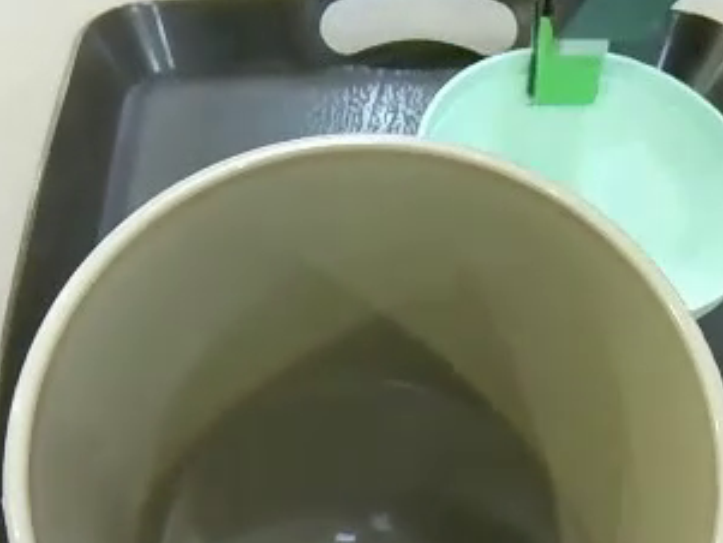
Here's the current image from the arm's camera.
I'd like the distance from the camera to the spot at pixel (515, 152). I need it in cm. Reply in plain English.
From the viewpoint of this photo, the spot at pixel (515, 152) is 30.1 centimetres away.
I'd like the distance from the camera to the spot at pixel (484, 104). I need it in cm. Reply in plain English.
From the viewpoint of this photo, the spot at pixel (484, 104) is 29.8 centimetres away.
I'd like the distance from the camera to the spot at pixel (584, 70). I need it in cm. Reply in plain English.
From the viewpoint of this photo, the spot at pixel (584, 70) is 28.9 centimetres away.
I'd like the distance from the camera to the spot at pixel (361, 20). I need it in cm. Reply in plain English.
From the viewpoint of this photo, the spot at pixel (361, 20) is 37.5 centimetres away.
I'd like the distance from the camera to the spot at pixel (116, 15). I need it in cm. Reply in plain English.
From the viewpoint of this photo, the spot at pixel (116, 15) is 35.1 centimetres away.
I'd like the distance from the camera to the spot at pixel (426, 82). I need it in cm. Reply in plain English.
From the viewpoint of this photo, the spot at pixel (426, 82) is 36.5 centimetres away.
